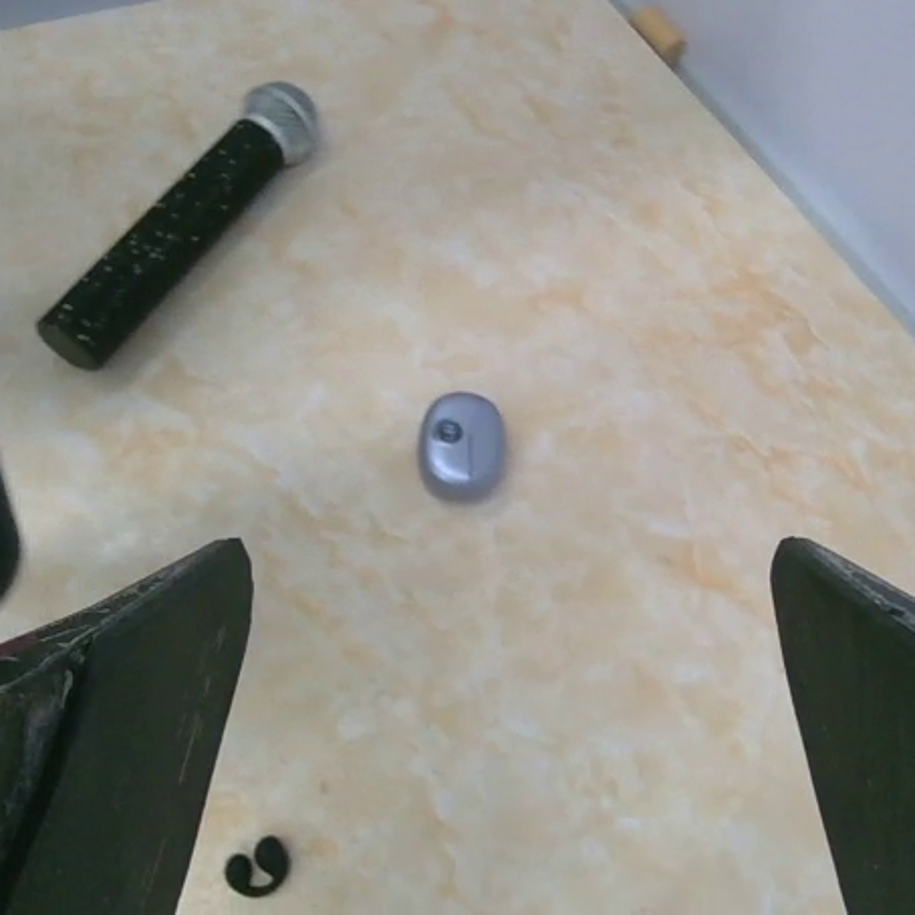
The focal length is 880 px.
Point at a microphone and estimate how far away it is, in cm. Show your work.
Location: (115, 295)
Edge pixels: (157, 200), (207, 249)
Size in pixels = √((207 - 157)² + (249 - 200)²) = 70 px
Real size ≈ 3.9 cm
Depth = focal length × real size / size in pixels = 880 × 3.9 / 70 = 49.0 cm
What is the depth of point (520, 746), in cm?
43.2
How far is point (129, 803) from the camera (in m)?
0.102
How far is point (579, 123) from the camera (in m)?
0.665
